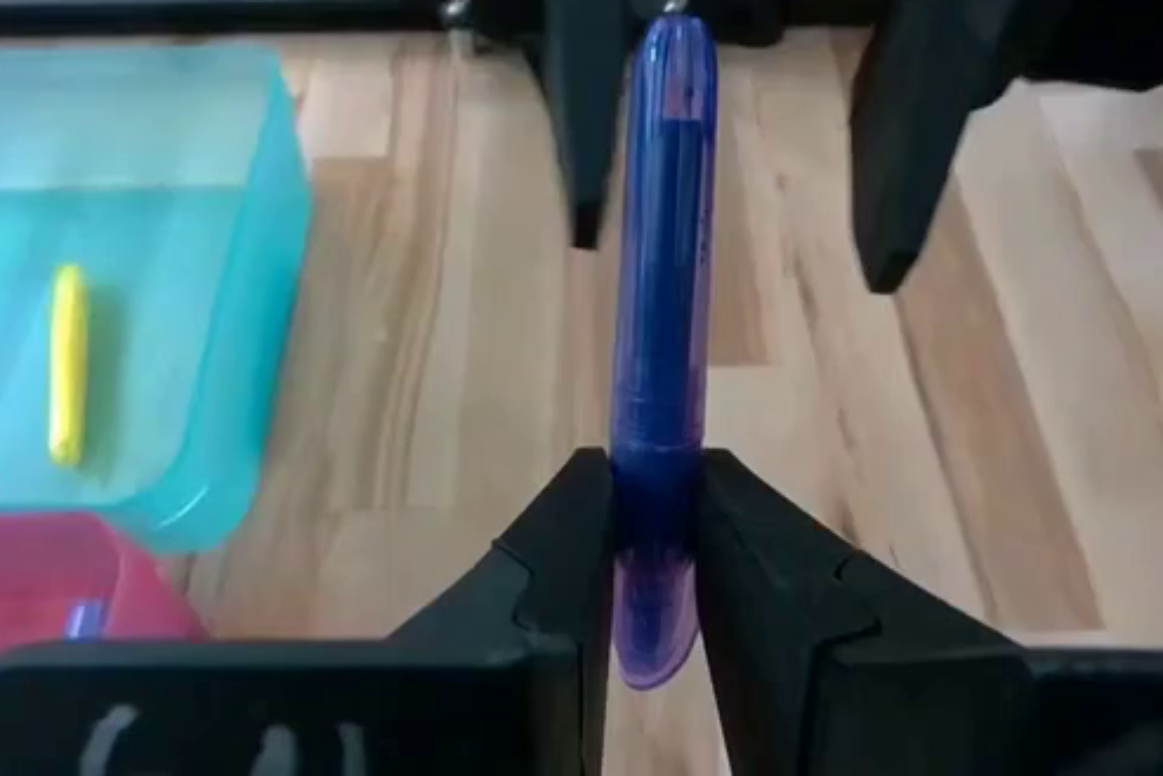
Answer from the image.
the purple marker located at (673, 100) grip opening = 1.1 centimeters
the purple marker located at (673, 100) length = 8.6 centimeters
